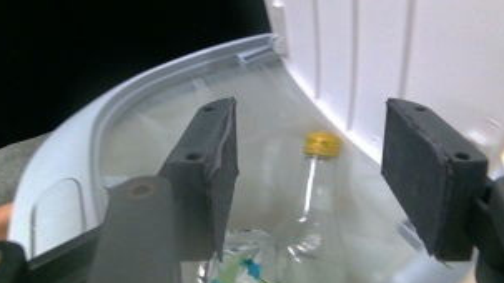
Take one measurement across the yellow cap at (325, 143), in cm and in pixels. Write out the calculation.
Actual span: about 2.7 cm
Endpoints: (305, 143), (340, 143)
Span in the image = 340 - 305 = 35 px
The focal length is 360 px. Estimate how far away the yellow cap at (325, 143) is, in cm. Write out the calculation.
Distance from the camera = focal length * actual span / span in the image = 360 * 2.7 / 35 = 27.8 cm
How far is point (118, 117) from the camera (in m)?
0.213
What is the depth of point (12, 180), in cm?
138.7
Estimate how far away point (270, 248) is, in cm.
30.0
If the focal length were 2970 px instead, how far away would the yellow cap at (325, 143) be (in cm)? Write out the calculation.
Distance from the camera = focal length * actual span / span in the image = 2970 * 2.7 / 35 = 229.1 cm
